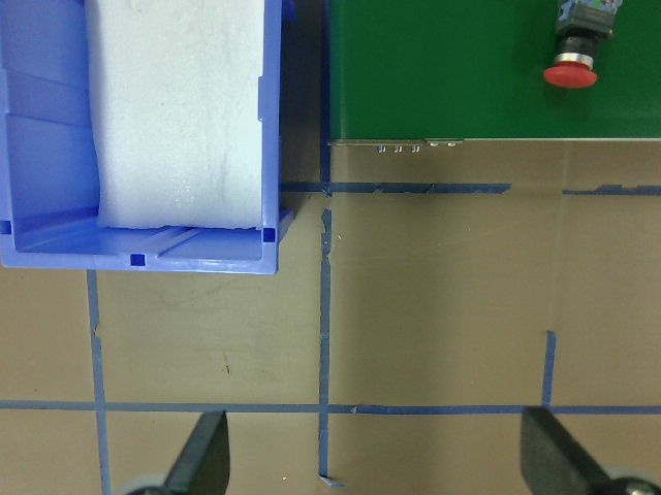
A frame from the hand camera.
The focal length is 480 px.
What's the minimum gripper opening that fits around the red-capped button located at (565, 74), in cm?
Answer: 2.0 centimeters.
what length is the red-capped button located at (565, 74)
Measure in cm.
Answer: 4.0 centimeters.
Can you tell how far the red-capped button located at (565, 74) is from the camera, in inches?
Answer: 15.1 inches.
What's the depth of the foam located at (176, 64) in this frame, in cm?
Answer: 43.0 centimeters.
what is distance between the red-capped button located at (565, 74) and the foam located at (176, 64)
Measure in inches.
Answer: 13.0 inches.
